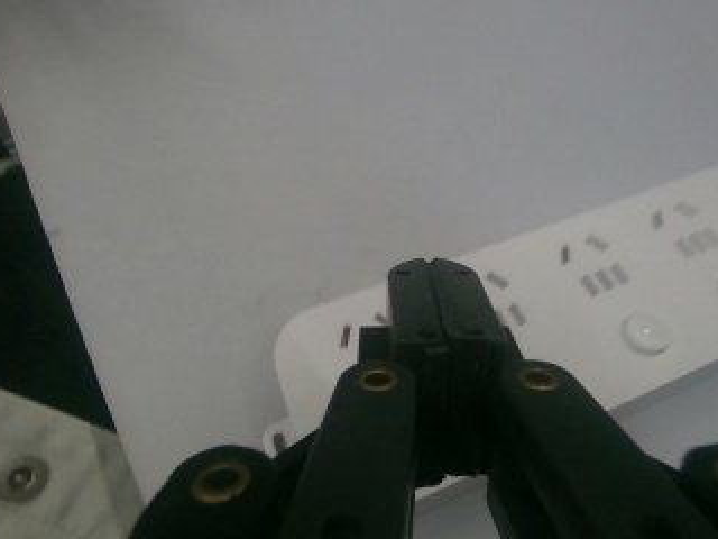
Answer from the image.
depth from camera for the point at (54,93)
[cm]
Answer:
27.0
How far does the point at (512,295) lie from the point of view of this shot? [cm]
Answer:
16.4
Does the point at (337,162) appear deeper in the image than the point at (297,268)?
Answer:
Yep.
From where this photo was taken, how far away is the point at (391,207)? [cm]
Answer:
22.5
What is the direct line distance between the point at (54,93) and the point at (337,162)? [cm]
Answer:
16.4
How far is the point at (117,481) from me, looking through this camera? [cm]
Answer:
20.2
How far away from the viewer does the point at (299,311) sit? [cm]
Answer:
19.7
